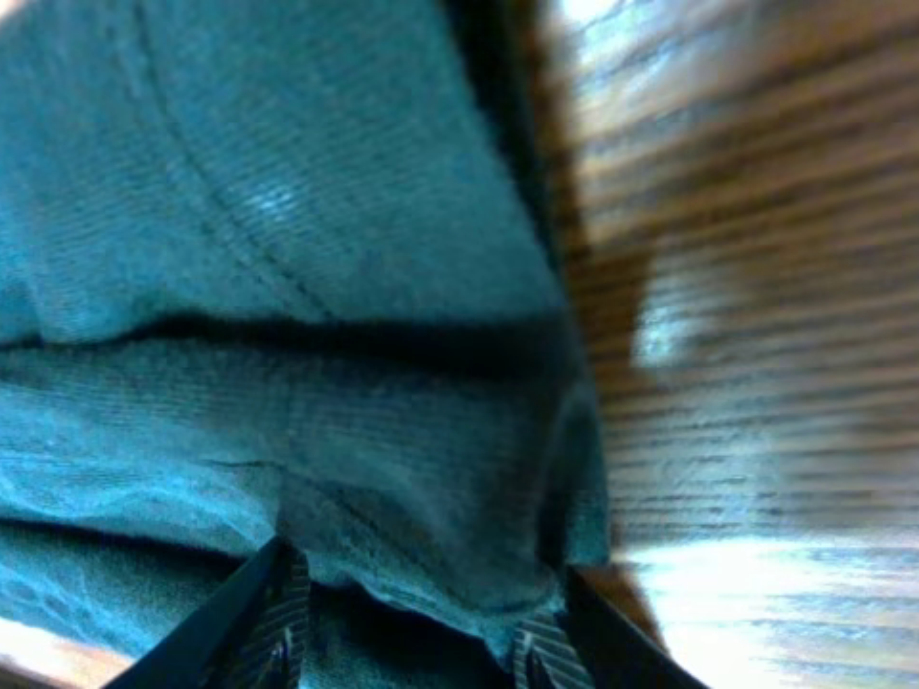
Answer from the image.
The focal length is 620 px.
> How far would the fingers have to move in a straight line to touch the cloth at (x=188, y=337)?
about 4.7 centimeters
